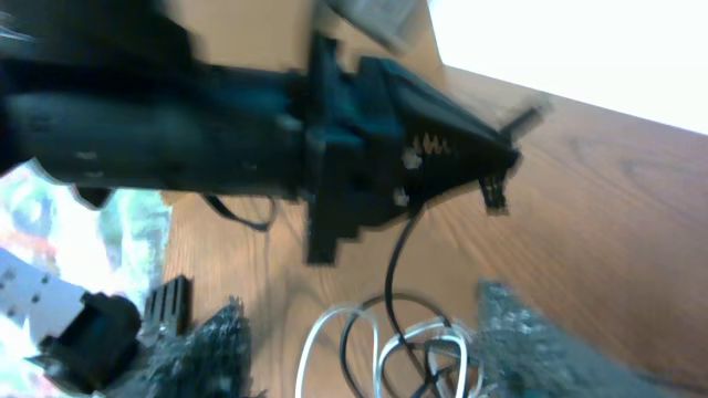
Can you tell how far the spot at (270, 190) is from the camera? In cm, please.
Roughly 14.7 cm.
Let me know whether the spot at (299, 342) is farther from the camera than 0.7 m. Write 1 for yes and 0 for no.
0
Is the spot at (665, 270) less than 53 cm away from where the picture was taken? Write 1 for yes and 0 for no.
1
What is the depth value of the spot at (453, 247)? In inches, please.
It's about 18.2 in away.
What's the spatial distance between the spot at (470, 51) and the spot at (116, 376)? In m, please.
~0.878 m
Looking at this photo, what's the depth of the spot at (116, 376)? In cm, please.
Estimated at 37.4 cm.
